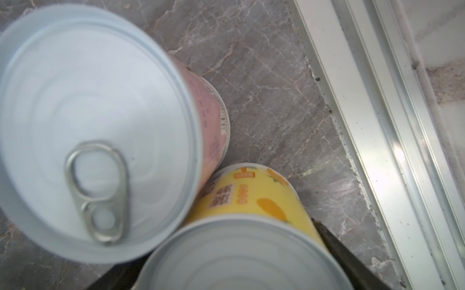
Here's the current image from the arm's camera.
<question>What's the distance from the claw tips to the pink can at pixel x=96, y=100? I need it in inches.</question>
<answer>3.4in.</answer>
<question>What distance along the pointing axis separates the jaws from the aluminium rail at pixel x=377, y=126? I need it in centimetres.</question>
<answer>4.7cm.</answer>
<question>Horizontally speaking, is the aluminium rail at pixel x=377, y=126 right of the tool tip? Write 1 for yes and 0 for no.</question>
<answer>1</answer>
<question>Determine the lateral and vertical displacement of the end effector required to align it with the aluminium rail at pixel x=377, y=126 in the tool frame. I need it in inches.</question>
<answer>Right 4.0in and up 1.7in.</answer>
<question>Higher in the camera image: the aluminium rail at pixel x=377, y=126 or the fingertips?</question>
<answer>The aluminium rail at pixel x=377, y=126.</answer>
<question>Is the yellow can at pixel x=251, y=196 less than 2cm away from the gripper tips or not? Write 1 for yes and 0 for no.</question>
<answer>0</answer>
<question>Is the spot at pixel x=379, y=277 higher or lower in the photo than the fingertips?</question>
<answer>Lower.</answer>
